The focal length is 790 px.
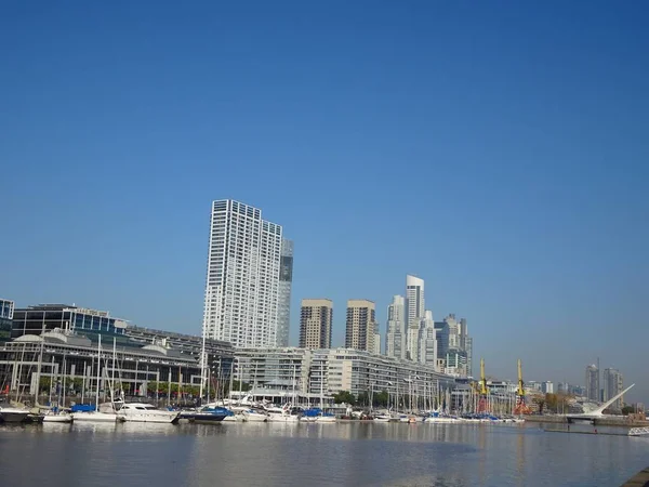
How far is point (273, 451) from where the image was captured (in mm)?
62344

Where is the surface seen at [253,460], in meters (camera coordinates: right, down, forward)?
(-4.85, 14.85, 54.31)

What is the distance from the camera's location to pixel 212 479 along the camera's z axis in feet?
141

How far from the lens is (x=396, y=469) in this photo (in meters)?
54.1

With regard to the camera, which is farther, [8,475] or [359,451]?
[359,451]

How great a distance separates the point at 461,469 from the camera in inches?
2212

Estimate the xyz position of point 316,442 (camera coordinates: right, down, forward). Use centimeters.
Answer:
(-81, 1977, 7900)

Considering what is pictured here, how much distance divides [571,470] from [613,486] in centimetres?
1081

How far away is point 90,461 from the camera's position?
49219 millimetres

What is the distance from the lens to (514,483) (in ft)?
160

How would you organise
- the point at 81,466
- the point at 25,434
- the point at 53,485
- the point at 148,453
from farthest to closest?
the point at 25,434 → the point at 148,453 → the point at 81,466 → the point at 53,485

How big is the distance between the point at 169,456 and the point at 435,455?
81.3 ft

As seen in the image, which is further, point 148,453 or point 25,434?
point 25,434

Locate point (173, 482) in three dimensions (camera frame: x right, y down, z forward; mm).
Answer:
(-7955, 12574, 41812)

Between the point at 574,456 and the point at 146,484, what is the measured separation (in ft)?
160

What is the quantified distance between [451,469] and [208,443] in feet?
75.0

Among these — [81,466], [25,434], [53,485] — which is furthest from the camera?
[25,434]

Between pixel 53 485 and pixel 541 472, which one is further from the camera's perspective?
pixel 541 472

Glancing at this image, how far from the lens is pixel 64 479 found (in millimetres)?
40688

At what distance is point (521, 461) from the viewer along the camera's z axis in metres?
65.6

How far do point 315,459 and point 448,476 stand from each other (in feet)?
39.3

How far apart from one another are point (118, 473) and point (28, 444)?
57.8ft

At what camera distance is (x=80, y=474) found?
4300 centimetres
